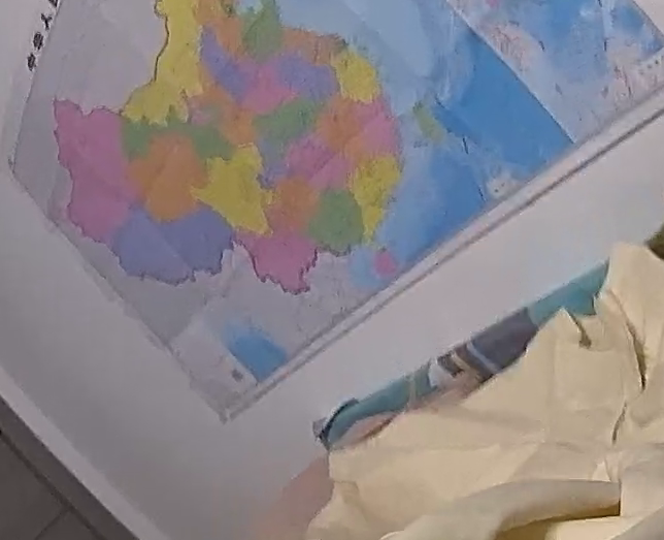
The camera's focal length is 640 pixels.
Question: closer to camera: the spot at [250, 1] or the spot at [111, 116]?
Answer: The spot at [250, 1]

Question: Depth to the spot at [157, 307], please. (in centimeters)
Answer: 101.7 centimeters

Question: What distance is the spot at [227, 497] from the camera at? (in centimeters)
Answer: 123.8 centimeters

Question: If I drew a straight line from the spot at [509, 22] to the spot at [157, 307], how long would it be? (in centimeters)
Answer: 71.9 centimeters

Question: Depth of the spot at [305, 455] from the viewer? (in centimeters)
Answer: 101.1 centimeters

Question: Length of the straight line joining the spot at [227, 497] and the spot at [250, 1]? (in centimeters)
Answer: 97.2 centimeters

